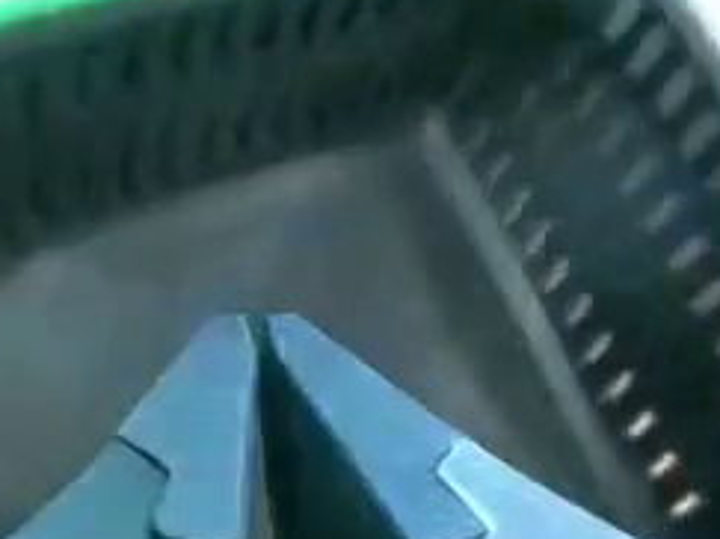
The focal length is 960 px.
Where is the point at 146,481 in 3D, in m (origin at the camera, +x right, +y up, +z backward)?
(-0.015, -0.015, -0.068)

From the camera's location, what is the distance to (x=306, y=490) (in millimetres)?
88

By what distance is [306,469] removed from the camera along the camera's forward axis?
0.087 m

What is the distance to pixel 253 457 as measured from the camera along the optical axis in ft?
0.261

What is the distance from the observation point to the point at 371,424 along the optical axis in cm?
8.1

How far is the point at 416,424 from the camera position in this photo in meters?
0.082

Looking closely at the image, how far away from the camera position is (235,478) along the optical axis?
7.0cm

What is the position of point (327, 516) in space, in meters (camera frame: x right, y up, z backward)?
(-0.003, -0.020, -0.082)

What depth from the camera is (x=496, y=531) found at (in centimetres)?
6.6

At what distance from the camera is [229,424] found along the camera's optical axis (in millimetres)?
79

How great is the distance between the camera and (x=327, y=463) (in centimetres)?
8.1

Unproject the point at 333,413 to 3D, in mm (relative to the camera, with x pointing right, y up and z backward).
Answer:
(-3, -12, -83)
